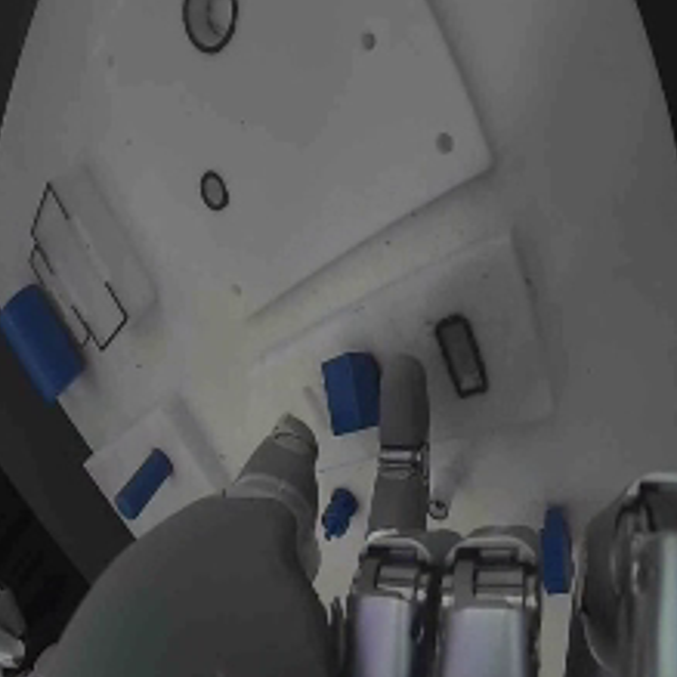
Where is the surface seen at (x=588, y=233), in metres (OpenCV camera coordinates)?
(0.073, -0.029, 0.111)

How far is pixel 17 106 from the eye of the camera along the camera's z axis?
18.4cm

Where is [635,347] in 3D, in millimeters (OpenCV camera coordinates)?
(94, -4, 115)

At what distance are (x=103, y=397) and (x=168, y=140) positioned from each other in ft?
0.558

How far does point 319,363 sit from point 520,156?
92mm

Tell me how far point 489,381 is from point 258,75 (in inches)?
4.28

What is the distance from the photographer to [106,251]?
0.593 ft

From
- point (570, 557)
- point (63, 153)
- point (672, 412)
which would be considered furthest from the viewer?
point (63, 153)

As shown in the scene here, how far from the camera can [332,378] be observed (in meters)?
0.145

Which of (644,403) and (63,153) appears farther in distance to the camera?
(63,153)

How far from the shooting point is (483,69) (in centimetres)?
10.9

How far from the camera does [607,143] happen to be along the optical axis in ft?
0.330

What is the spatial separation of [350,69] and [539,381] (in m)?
0.095

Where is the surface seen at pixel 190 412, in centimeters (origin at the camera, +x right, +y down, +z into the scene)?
(-8.3, 3.1, 22.2)

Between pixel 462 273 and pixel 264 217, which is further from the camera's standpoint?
pixel 264 217

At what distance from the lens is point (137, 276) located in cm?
18.9

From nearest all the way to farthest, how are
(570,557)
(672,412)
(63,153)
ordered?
1. (672,412)
2. (570,557)
3. (63,153)

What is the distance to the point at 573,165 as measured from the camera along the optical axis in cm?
10.7

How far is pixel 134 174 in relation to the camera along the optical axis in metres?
0.173

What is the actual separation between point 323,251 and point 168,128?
7.2 cm

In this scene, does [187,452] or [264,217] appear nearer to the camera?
[264,217]

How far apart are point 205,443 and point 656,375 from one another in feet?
0.707

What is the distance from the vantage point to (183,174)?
0.154 m
